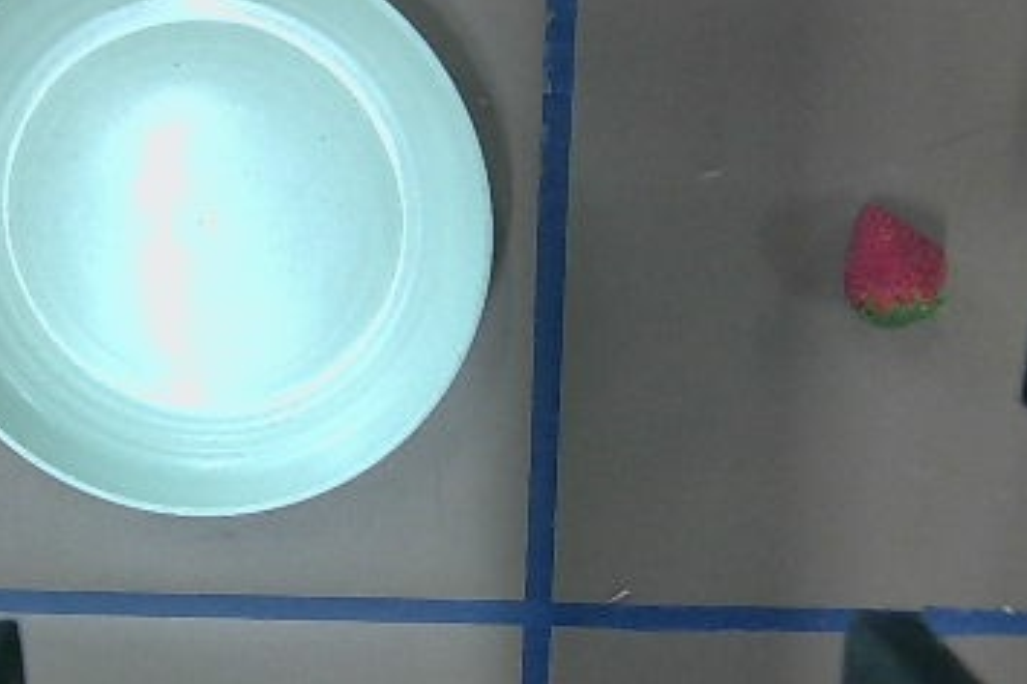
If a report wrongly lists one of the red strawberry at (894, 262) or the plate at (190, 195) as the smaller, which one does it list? The plate
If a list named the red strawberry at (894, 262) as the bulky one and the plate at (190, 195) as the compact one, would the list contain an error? Yes
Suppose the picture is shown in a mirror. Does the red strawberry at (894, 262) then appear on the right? No
